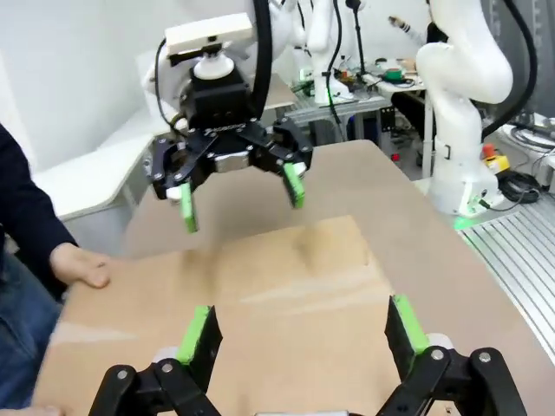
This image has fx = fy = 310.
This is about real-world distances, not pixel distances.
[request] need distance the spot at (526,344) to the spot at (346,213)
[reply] Approx. 36.0 centimeters
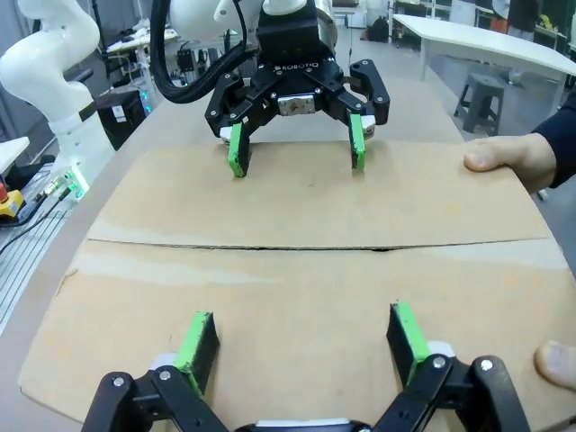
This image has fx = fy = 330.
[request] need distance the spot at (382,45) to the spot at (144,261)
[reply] Approx. 466.2 centimeters
